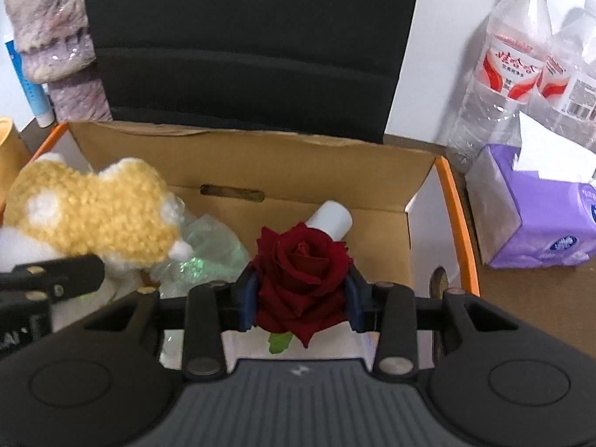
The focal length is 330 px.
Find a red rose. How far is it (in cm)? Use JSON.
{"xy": [301, 267], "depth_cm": 12.8}
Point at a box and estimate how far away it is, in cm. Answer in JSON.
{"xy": [409, 229], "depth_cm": 26.4}
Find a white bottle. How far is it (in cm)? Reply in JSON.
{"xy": [519, 28], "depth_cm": 20.6}
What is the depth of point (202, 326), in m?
0.072
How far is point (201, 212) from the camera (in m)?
0.273
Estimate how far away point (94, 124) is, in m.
0.242
